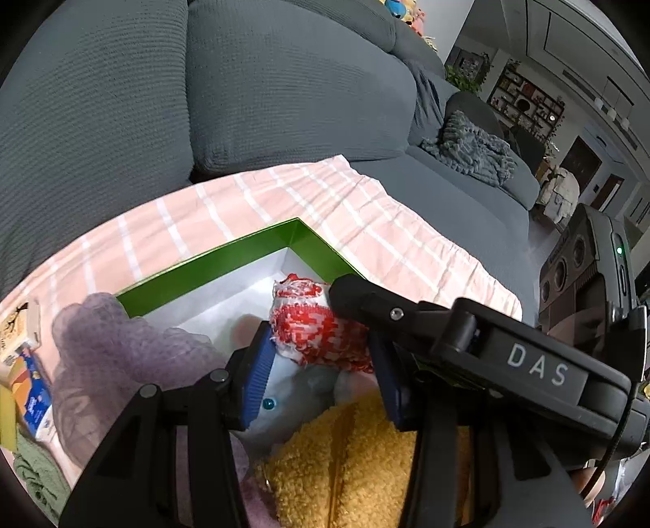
### How far from the surface at (164, 172) is the grey sofa located at (284, 94)? [mm] Number only.
213

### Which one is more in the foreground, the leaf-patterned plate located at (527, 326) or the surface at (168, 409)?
No leaf-patterned plate in view

